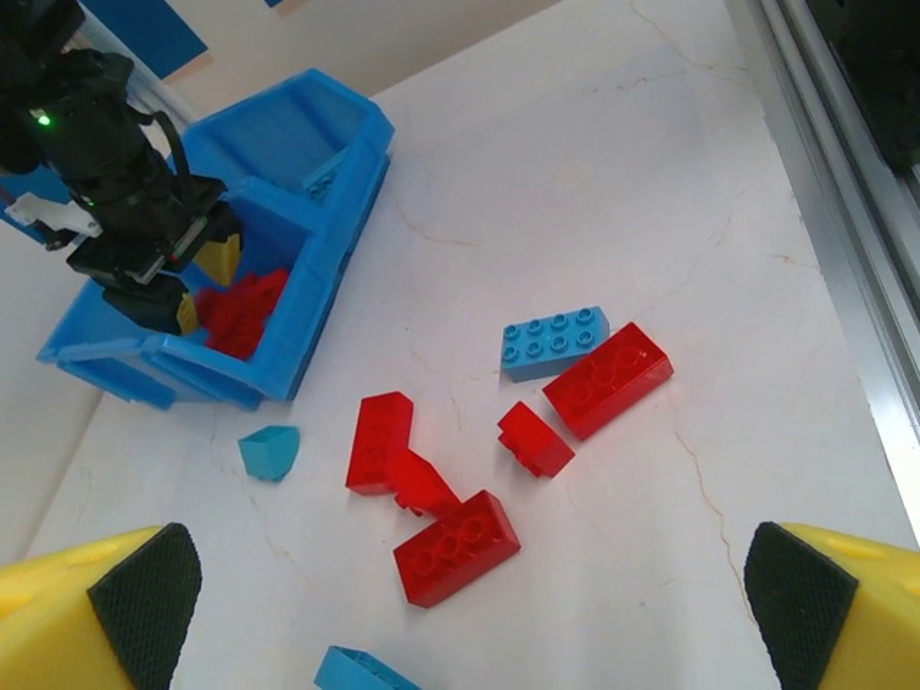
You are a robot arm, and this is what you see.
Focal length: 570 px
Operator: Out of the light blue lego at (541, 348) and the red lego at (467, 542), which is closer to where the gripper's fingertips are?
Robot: the red lego
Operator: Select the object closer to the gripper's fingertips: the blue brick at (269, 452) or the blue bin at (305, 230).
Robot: the blue brick
